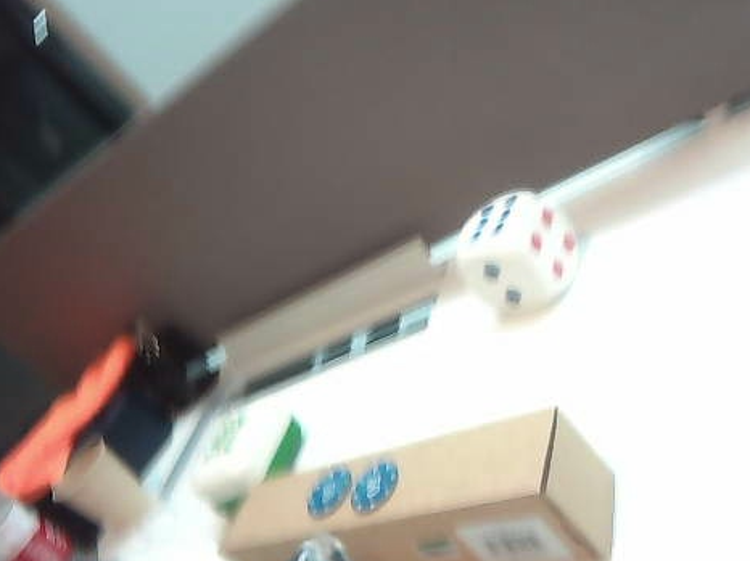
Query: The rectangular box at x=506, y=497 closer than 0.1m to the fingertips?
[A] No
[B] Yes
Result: A
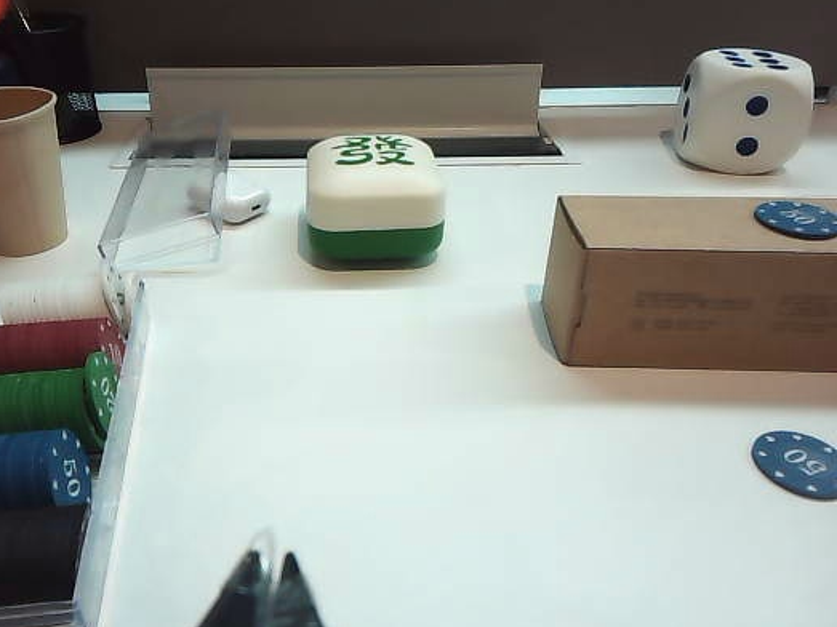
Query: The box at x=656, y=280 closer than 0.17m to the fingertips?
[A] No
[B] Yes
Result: A
